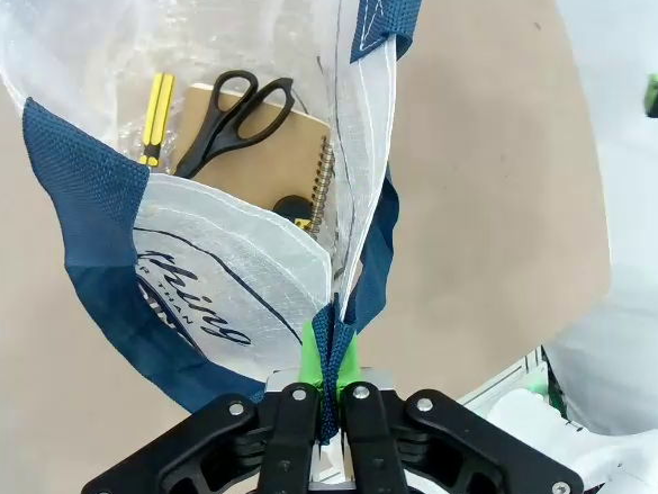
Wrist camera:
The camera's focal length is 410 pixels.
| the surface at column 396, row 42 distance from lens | 11.6 cm |
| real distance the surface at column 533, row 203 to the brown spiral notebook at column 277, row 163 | 35.0 cm |
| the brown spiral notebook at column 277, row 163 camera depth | 36.9 cm |
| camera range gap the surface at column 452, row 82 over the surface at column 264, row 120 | 7.5 cm |
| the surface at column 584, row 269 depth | 55.8 cm |
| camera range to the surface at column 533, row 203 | 50.1 cm |
